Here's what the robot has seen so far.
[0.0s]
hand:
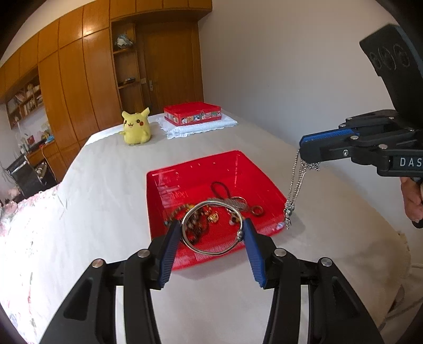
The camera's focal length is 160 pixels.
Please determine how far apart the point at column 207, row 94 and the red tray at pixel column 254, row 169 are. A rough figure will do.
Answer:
249 cm
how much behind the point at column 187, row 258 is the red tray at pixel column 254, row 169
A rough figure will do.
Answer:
14 cm
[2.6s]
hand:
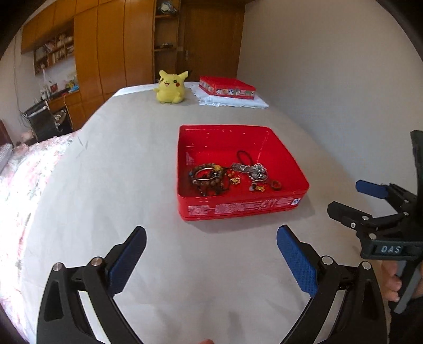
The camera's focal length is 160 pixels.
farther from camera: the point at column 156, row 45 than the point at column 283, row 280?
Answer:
yep
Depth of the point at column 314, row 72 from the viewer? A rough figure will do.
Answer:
90 cm
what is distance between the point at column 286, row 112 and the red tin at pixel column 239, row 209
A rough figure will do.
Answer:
153 cm
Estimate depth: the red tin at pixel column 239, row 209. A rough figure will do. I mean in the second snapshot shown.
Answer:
28 cm
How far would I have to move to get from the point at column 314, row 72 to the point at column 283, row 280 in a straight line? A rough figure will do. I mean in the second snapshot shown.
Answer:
144 cm
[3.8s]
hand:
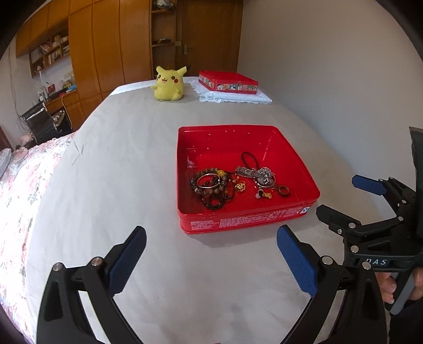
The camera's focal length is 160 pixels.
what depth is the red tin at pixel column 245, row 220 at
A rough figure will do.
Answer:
25 cm
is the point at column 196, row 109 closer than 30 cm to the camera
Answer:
nope
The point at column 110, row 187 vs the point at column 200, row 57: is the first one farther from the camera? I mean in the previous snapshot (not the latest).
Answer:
nope
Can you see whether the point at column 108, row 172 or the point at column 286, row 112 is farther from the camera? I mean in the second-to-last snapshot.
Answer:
the point at column 286, row 112
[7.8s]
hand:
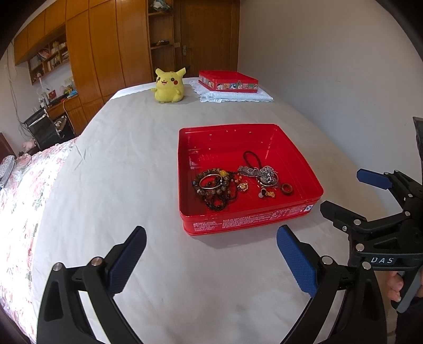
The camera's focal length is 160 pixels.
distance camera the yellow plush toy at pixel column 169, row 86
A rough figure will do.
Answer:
55 cm
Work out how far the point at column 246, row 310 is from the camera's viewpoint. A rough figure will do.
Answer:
17 cm
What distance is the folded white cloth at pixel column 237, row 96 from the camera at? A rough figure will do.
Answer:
64 cm
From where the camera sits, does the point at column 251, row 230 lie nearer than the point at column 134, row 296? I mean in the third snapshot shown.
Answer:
nope
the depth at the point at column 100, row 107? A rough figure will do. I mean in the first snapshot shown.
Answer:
153 cm
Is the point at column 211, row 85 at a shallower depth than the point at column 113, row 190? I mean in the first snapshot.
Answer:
nope
